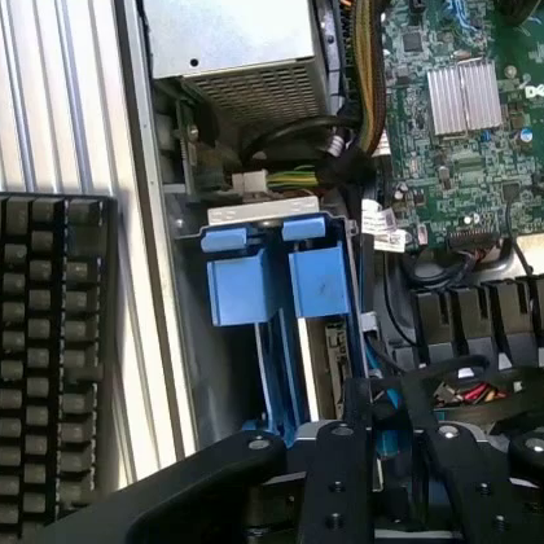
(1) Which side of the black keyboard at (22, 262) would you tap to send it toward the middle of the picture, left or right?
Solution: left
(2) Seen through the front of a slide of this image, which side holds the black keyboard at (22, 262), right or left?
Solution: left
